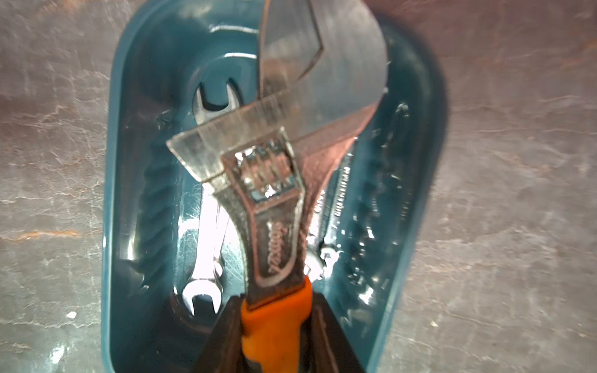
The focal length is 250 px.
- what is distance between point (108, 171) and point (351, 166)
In inches, please. Round it. Leave out the unit.
= 6
- Which has the larger depth value, point (459, 269) or point (235, 91)?
= point (459, 269)
- What's the distance to point (351, 166) from the camera position? In inches, please. Round it. Leave out the unit.
= 7
- Determine whether point (504, 264) is positioned at a distance of less than 5 inches from the camera.
= no
- Answer this for the image: point (108, 171) closer to the camera than point (216, 273)?
= yes
